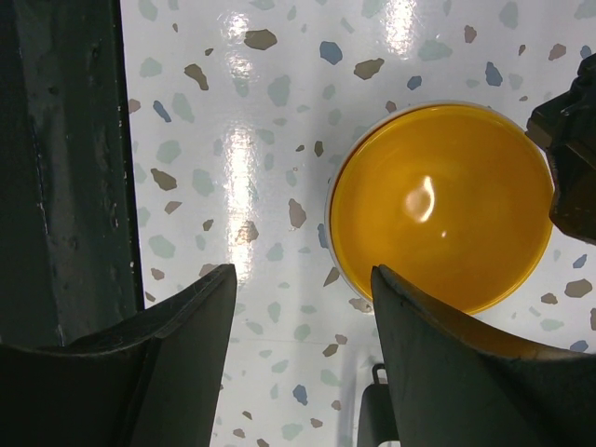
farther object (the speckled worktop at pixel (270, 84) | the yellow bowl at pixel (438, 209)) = speckled worktop
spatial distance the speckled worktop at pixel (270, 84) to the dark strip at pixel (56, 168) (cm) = 16
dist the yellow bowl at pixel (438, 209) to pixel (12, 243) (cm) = 30
